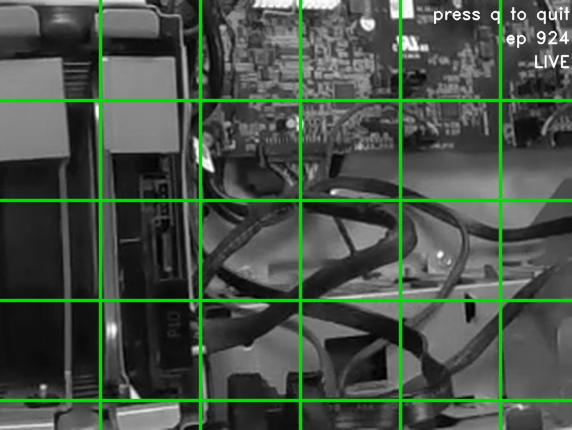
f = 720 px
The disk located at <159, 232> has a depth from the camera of 19.1 cm.
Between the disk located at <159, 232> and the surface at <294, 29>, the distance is 18.8 cm.
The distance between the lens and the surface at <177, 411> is 18.0 cm.
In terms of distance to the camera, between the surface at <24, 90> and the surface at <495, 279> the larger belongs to the surface at <495, 279>.
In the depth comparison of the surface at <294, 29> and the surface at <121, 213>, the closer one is the surface at <121, 213>.
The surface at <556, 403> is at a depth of 25.2 cm.
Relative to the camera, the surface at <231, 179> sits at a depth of 34.0 cm.
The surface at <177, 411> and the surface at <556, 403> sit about 13.9 cm from each other.
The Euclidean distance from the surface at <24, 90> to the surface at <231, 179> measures 17.0 cm.
